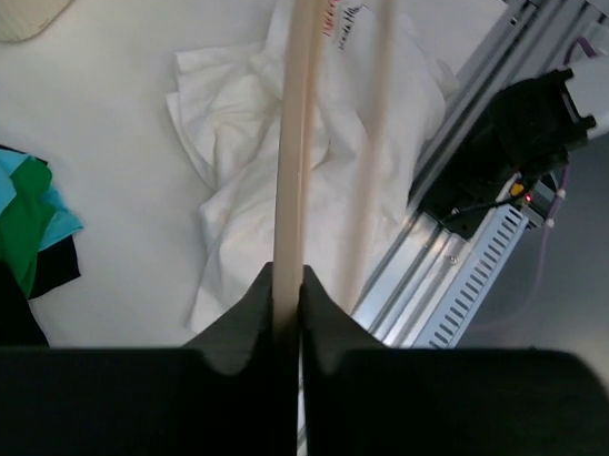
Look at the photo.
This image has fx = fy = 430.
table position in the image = (126, 38)
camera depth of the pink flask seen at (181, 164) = No pink flask visible.
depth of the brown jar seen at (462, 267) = No brown jar in view.
